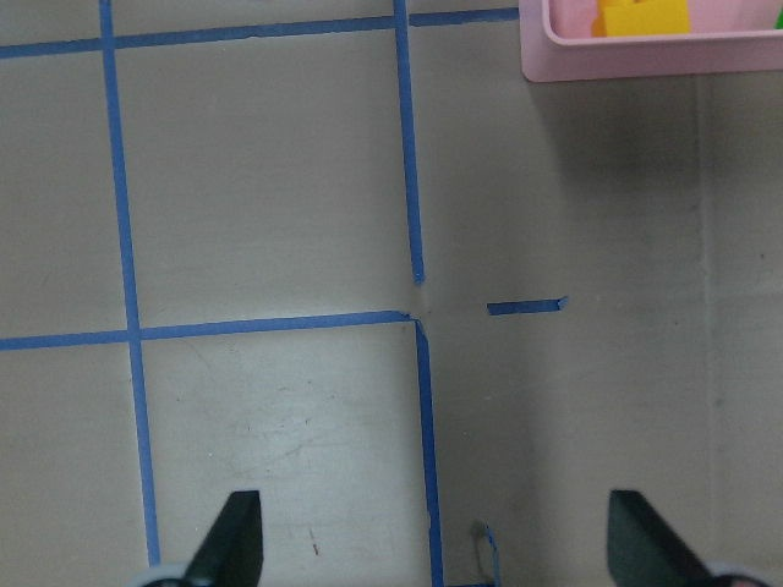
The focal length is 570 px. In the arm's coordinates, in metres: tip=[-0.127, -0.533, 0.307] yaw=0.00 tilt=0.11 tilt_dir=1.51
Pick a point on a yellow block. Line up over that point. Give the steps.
Yellow block: at (627, 21)
Going straight down, the gripper lands at: (411, 362)
Offset right in the image ≈ 0.172 m
Offset up in the image ≈ 0.263 m
Image right, in the arm's axes = (cos(yaw), sin(yaw)) = (cos(0.00), sin(0.00)) = (1.000, 0.000)
Image up, in the arm's axes = (-sin(yaw), cos(yaw)) = (0.000, 1.000)
Move = offset right × image right + offset up × image up = 0.172 × (1.000, 0.000) + 0.263 × (0.000, 1.000) = (0.172, 0.263) m
Target = tip + move = (-0.127, -0.533) + (0.172, 0.263) = (0.045, -0.270) m
Distance to move = √(0.172² + 0.263²) = 0.314 m
Already lined up (within 0.02 m)? 0.314 ≥ 0.02, so no
